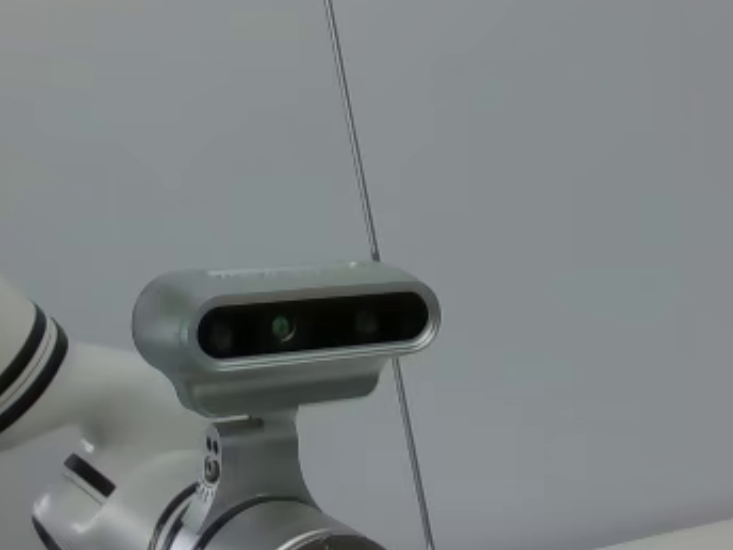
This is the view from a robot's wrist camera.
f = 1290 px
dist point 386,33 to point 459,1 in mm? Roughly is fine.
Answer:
53
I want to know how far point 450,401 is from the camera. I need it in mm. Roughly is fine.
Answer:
869
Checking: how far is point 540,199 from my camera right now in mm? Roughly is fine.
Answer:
860
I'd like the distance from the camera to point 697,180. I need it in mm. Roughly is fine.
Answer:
864
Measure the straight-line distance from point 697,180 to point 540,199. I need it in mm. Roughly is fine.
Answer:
107
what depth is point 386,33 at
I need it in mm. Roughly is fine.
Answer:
847
